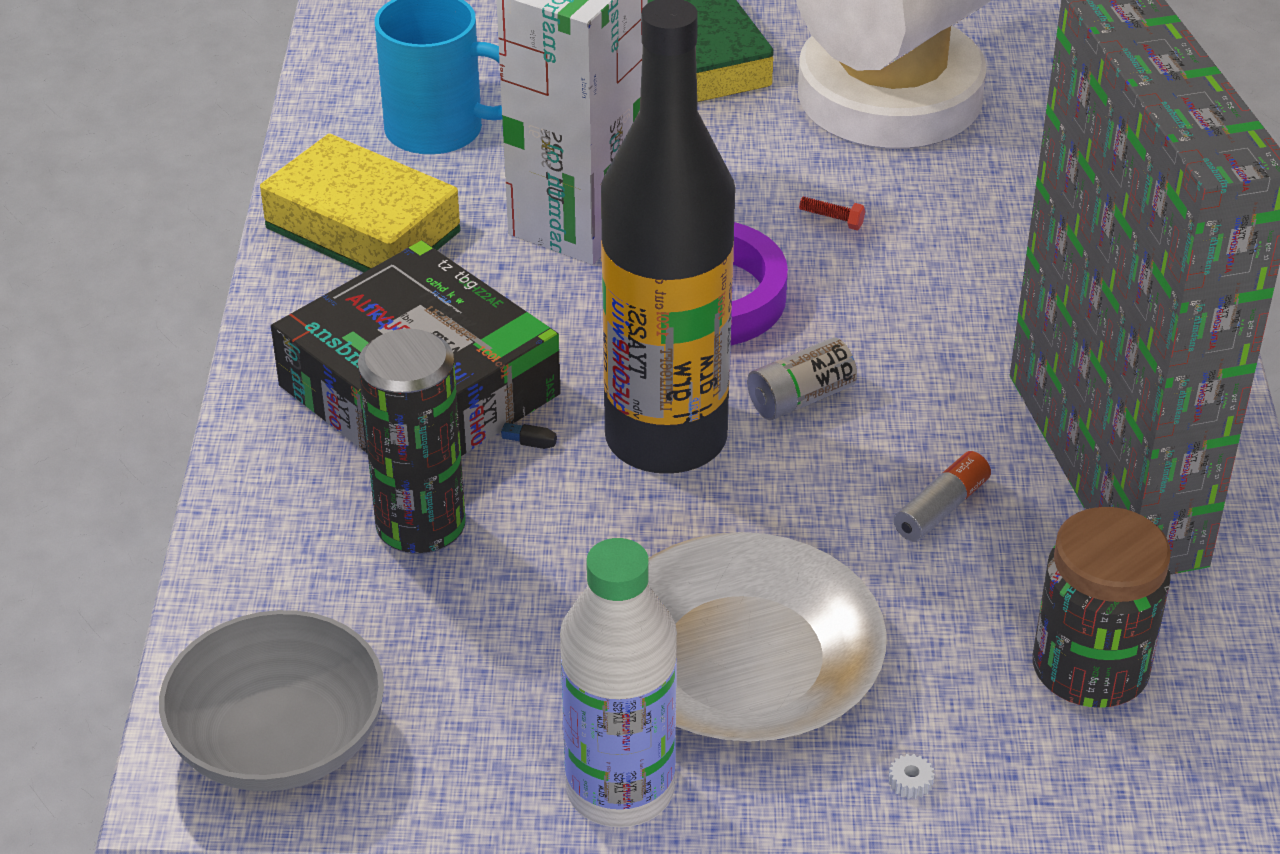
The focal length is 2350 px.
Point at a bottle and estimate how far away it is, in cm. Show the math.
Position in the image: (667, 264)
Opposite edges: (602, 236), (733, 236)
Span in the image = 733 − 602 = 131 px
True span ≈ 7.4 cm
Depth = focal length × true span / span in the image = 2350 × 7.4 / 131 = 132.7 cm
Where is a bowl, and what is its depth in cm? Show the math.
Position in the image: (272, 699)
Opposite edges: (159, 700), (381, 700)
Span in the image = 381 − 159 = 222 px
True span ≈ 11.7 cm
Depth = focal length × true span / span in the image = 2350 × 11.7 / 222 = 123.9 cm
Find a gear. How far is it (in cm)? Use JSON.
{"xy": [912, 769], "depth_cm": 124.8}
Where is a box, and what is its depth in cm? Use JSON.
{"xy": [439, 303], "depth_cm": 146.4}
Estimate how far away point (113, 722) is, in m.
2.108
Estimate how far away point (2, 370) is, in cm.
246.5
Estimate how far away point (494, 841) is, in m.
1.219
